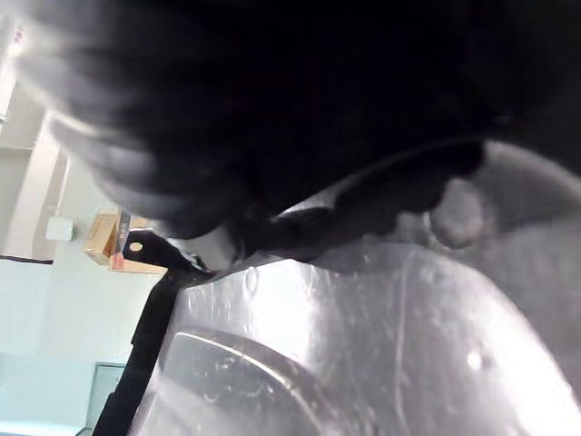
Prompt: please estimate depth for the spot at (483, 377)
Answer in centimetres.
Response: Somewhere near 7.1 cm.

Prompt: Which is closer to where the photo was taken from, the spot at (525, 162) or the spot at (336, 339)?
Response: The spot at (525, 162), it seems.

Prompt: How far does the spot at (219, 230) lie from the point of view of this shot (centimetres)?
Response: Somewhere near 11.6 cm.

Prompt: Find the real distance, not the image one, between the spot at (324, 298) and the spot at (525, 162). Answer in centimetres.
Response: 7.6 cm or so.

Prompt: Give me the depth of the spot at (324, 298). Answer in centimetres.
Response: Estimated at 11.3 cm.

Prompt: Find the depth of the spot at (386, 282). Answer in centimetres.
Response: 9.8 cm or so.

